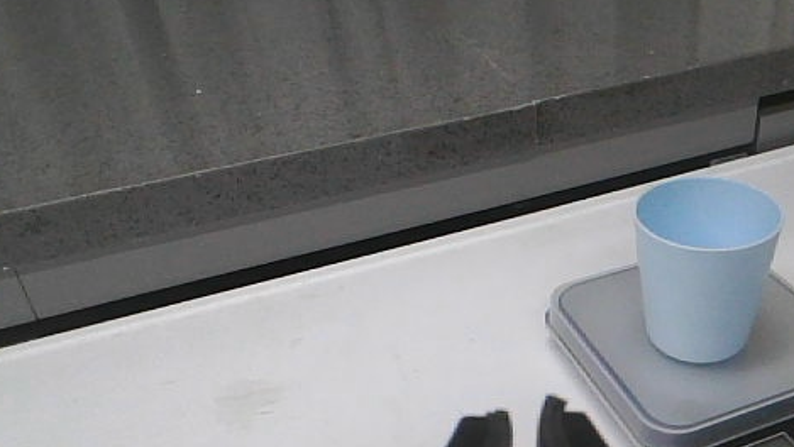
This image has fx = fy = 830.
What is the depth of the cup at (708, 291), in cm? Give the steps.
Physical size ≈ 10.1 cm
Opposite edges: (708, 176), (708, 361)
Size in pixels = 361 - 176 = 185 px
Distance = focal length * physical size / size in pixels = 830 * 10.1 / 185 = 45.3 cm
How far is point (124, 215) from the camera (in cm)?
55.0
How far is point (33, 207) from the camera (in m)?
0.527
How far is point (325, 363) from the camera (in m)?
0.533
